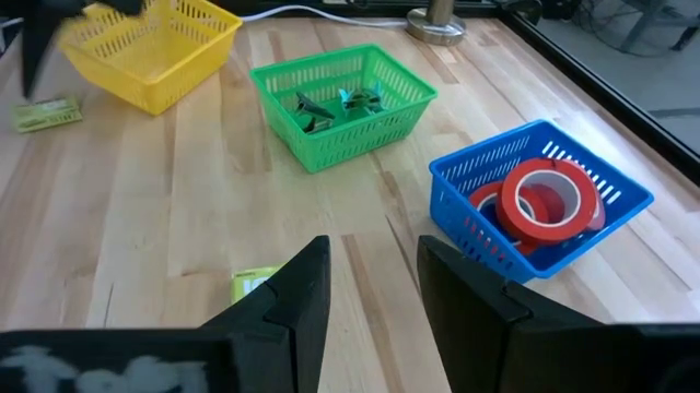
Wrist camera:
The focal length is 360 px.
### Lateral offset, tool tip to the green bin at <342, 104> (centimetres)?
left by 1.8 cm

### If the gripper were to line up with the blue bin at <541, 202>, would it shift left or right?
right

### How far is the blue bin at <541, 202> beyond where the jaws currently end, along the gripper axis (centimetres)?
15.5 cm

### Give the along-axis distance from the fingertip plane to the green bin at <342, 104>. Answer in centimetres.
29.4 cm

### I'd like to know the vertical offset, gripper frame, from my fingers' line to the green bin at <342, 104>. Answer in centimetres.
up by 1.3 cm

